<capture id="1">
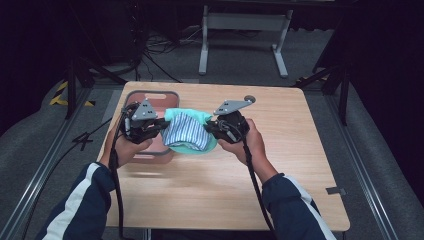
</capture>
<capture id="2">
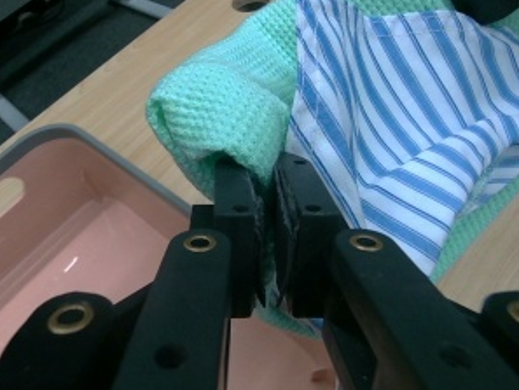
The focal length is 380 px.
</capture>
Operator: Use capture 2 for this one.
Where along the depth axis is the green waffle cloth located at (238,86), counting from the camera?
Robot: Approximately 10.3 cm
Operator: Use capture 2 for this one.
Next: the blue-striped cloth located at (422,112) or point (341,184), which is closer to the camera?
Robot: Point (341,184)
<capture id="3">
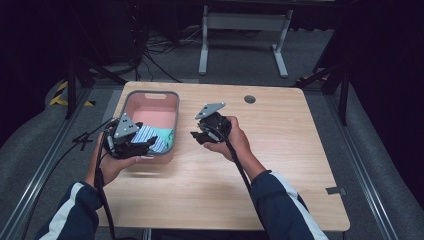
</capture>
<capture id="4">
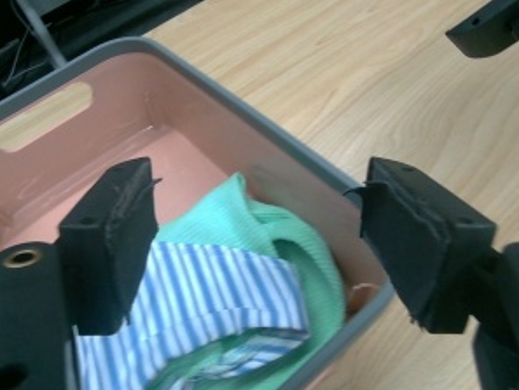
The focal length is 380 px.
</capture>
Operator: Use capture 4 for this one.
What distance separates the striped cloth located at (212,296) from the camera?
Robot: Approximately 21.7 cm
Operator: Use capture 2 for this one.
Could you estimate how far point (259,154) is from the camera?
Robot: Approximately 10.0 cm
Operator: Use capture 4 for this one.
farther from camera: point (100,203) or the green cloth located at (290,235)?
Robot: The green cloth located at (290,235)
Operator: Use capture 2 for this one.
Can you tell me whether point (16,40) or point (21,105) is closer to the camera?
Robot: Point (21,105)
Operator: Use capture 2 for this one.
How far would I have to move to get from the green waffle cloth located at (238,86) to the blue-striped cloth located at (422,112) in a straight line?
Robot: Approximately 6.6 cm
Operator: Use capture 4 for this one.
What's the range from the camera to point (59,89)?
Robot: Approximately 27.1 cm
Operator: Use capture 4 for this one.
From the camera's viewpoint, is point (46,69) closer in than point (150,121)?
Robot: No
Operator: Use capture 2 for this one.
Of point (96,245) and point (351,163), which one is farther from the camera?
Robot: Point (96,245)
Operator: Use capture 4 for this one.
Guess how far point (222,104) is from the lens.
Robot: Approximately 23.3 cm
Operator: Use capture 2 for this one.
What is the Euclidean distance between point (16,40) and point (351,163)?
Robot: Approximately 210.7 cm
